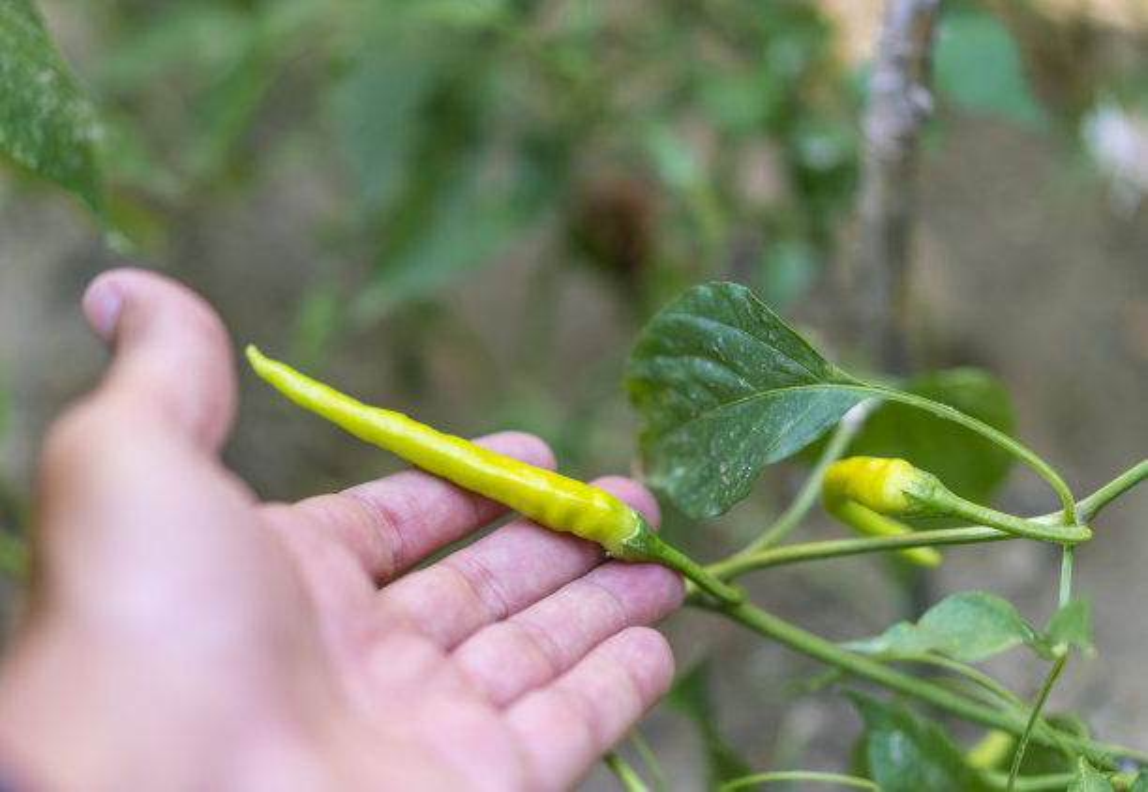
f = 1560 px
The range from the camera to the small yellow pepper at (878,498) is 28.6 cm.
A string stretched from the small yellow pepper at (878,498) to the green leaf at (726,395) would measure 3.6 cm.
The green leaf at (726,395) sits 30.2 cm from the camera.
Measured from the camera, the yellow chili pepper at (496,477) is 30.6 cm away.
